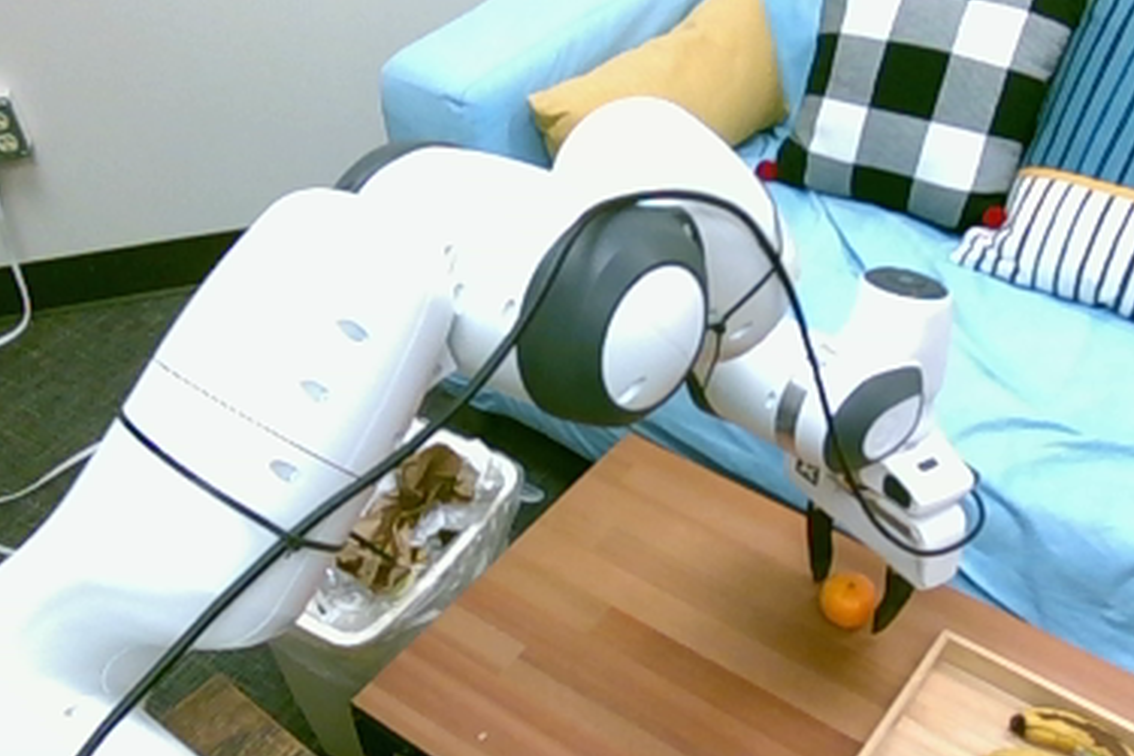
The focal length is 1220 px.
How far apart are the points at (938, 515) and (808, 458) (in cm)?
14.8
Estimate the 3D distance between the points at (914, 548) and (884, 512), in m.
0.044
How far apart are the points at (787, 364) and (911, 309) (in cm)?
10.3
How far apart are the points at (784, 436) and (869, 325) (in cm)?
10.6
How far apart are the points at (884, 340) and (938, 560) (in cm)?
21.3
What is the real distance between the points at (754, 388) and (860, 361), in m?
0.083
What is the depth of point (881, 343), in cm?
92.5
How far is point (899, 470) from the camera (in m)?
1.009
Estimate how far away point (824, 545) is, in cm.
117.9
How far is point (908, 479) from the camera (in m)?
1.004
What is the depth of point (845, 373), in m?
0.913
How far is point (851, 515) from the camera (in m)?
1.105
